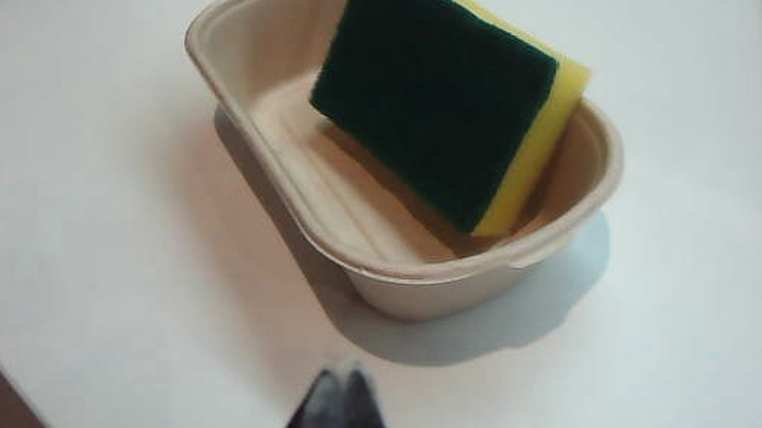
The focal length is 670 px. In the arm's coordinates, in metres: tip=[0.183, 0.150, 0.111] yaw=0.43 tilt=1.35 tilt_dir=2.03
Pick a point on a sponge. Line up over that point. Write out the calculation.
Sponge: pixel (436, 103)
Where the gripper would land: below the image
Gap right in the image ≈ 0.018 m
Gap up in the image ≈ 0.136 m
Image right, in the arm's axes = (cos(yaw), sin(yaw)) = (cos(0.43), sin(0.43)) = (0.909, 0.417)
Image up, in the arm's axes = (-sin(yaw), cos(yaw)) = (-0.417, 0.909)
Move = gap right · image right + gap up · image up = 0.018 · (0.909, 0.417) + 0.136 · (-0.417, 0.909) = (-0.040, 0.131) m
New position = tip + move = (0.183, 0.150) + (-0.040, 0.131) = (0.143, 0.281) m
Distance to move = √((-0.040)² + 0.131²) = 0.137 m
Already lined up (within 0.02 m)? 0.137 ≥ 0.02, so no
